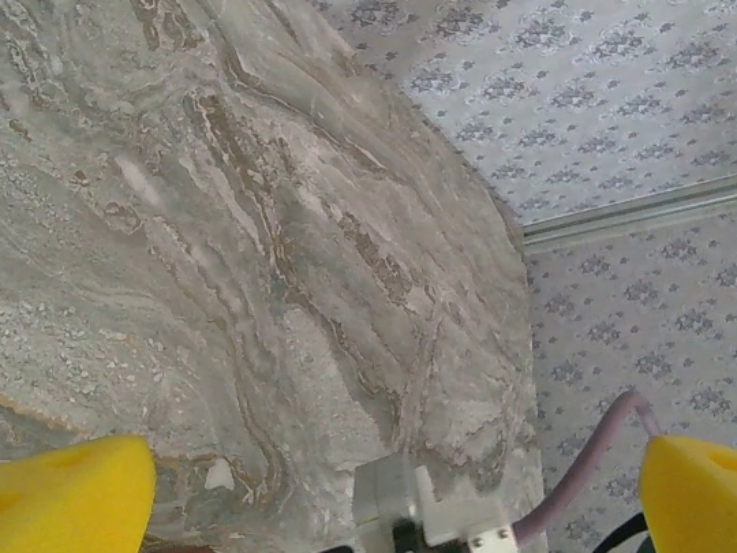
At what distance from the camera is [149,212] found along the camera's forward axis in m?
0.32

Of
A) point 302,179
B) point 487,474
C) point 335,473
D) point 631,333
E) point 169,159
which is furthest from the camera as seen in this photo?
point 631,333

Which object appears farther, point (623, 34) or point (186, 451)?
point (623, 34)

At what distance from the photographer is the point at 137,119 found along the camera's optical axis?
32.0cm

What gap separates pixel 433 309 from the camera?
584 millimetres

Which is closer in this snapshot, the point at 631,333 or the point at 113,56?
the point at 113,56

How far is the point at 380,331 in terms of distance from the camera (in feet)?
1.61

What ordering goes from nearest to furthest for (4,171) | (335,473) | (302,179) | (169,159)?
(4,171)
(169,159)
(335,473)
(302,179)

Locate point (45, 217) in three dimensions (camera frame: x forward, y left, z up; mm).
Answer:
(267, 159, 29)

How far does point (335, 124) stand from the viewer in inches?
19.41

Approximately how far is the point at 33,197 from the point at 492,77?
1.625 feet

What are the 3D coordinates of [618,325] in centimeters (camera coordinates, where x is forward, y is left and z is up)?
(83.3, -39.7, -7.8)

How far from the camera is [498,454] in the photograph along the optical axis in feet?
2.15

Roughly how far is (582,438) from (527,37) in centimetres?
58.6

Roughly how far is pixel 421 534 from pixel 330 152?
358mm

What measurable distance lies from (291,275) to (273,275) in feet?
0.06

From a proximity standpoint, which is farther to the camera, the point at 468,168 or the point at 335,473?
the point at 468,168

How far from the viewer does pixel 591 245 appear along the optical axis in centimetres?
89.9

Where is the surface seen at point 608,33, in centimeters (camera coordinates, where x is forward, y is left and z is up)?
(54.0, -25.0, 25.3)

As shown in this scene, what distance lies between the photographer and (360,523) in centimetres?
19.0

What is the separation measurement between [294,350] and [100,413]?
146 mm

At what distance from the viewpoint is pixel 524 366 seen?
0.79 metres

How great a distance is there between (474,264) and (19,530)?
668 millimetres
